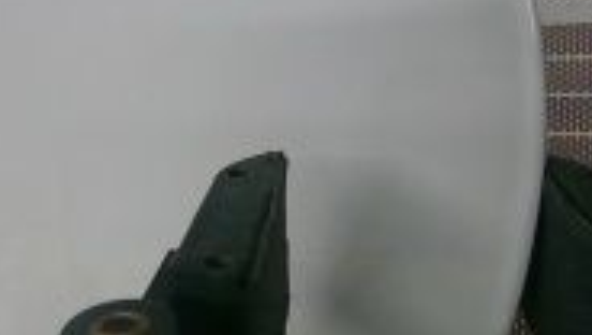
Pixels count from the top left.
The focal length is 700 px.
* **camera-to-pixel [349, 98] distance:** 11 cm
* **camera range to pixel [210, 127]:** 14 cm
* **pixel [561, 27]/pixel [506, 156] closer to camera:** Pixel [506, 156]
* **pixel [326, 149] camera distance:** 11 cm
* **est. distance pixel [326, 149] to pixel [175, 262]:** 4 cm
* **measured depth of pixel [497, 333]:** 8 cm
